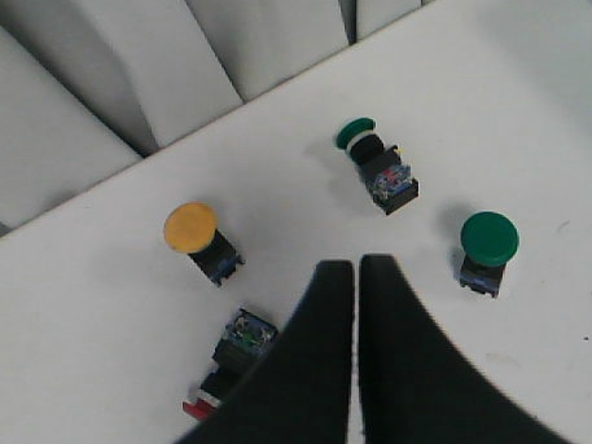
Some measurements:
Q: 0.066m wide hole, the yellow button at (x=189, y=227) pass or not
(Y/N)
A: Y.
